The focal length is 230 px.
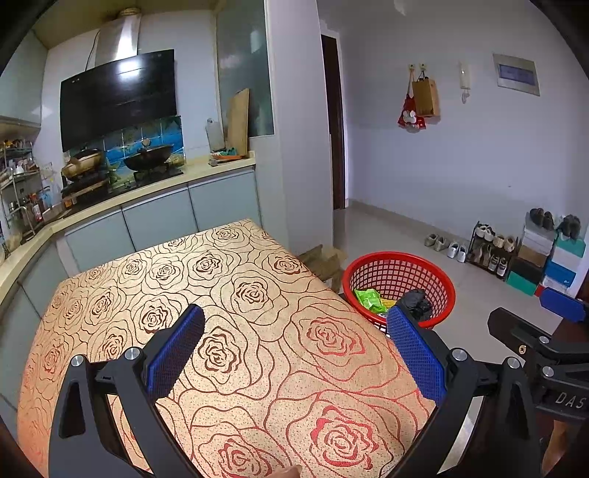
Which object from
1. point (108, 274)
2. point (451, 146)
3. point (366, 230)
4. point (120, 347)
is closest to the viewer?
point (120, 347)

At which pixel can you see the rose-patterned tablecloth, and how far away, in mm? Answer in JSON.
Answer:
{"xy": [228, 294], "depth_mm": 359}

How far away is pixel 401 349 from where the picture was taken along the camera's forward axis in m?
0.089

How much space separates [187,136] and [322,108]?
98.3 centimetres

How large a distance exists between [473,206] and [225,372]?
6.573 feet

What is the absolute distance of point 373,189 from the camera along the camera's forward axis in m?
2.275

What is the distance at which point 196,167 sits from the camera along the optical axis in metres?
1.171

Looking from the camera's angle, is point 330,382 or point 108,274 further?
point 108,274

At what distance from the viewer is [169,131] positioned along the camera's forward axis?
1.268 m

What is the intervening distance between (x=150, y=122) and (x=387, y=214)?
2.274m

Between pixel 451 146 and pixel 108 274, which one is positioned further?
pixel 451 146

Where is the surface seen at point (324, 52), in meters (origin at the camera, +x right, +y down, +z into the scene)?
(0.316, -1.999, 1.711)

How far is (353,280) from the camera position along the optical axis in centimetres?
41.9

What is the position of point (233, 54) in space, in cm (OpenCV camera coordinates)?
(-37.8, -117.7, 100.5)

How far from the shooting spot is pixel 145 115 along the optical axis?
1.056 metres

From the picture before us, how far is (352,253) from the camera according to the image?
1696mm

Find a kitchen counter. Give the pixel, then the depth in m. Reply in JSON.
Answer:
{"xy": [154, 187], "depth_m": 0.918}

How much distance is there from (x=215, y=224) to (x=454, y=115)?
6.347ft

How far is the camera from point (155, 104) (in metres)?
1.060
